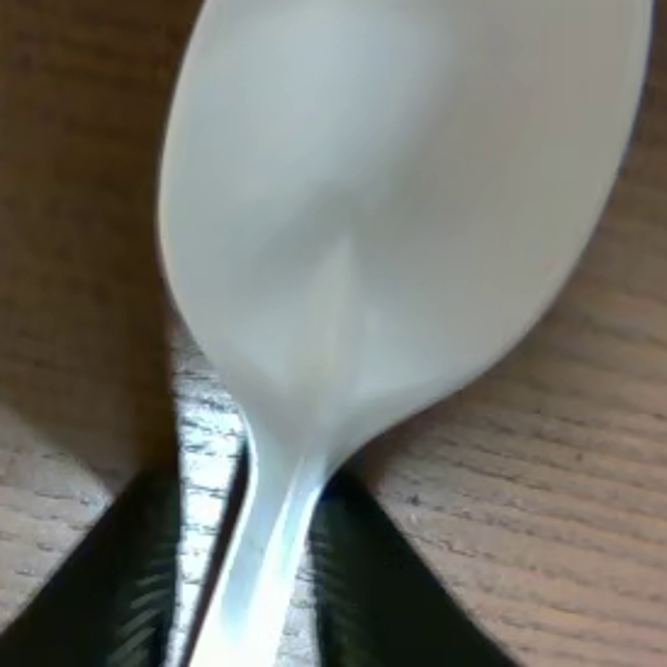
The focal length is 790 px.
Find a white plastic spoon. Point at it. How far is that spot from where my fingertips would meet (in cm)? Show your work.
Where the fingertips would meet: at (228, 510), depth ≈ 9.5 cm
White plastic spoon: at (415, 69), depth ≈ 6.9 cm
Forward = object depth - fingertip depth = 6.9 - 9.5 = -2.6 cm
Right of the fingertips ≈ 1.6 cm
Down from the fingertips ≈ -4.8 cm
Straight-line distance = √(forward² + right² + down²) = √((-2.6)² + 1.6² + (-4.8)²) = 5.7 cm
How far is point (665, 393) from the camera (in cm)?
8.8
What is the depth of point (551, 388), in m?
0.088
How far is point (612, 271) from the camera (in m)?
0.082
